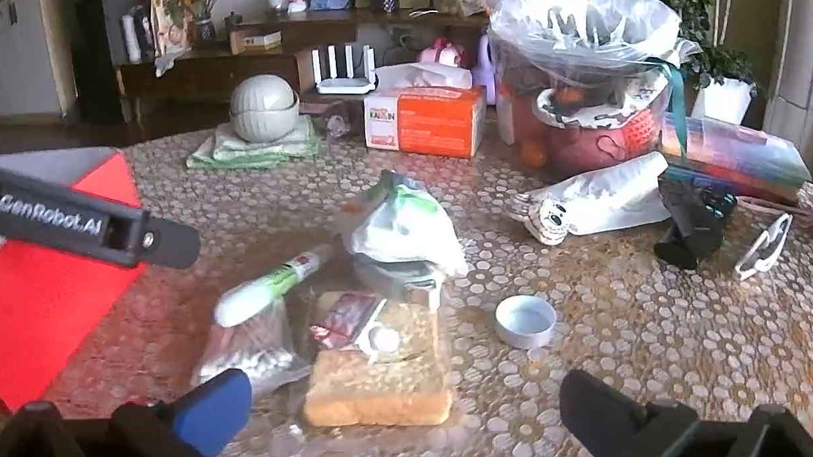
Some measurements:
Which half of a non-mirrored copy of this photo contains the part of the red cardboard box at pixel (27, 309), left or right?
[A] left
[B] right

A

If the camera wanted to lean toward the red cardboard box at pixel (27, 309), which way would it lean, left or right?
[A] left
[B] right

A

